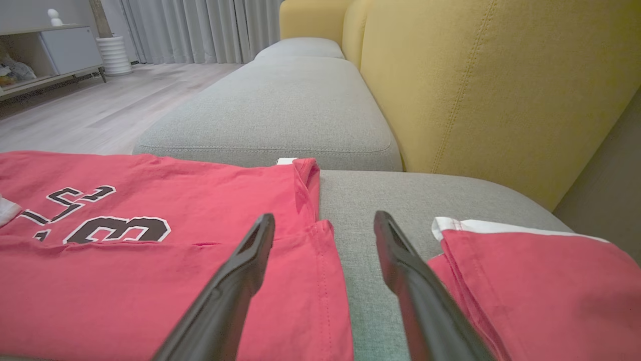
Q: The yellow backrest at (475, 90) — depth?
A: Approximately 0.355 m
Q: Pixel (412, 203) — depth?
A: Approximately 0.261 m
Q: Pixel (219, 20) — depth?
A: Approximately 2.877 m
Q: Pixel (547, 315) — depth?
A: Approximately 0.123 m
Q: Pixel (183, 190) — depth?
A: Approximately 0.255 m
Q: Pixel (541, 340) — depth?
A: Approximately 0.114 m
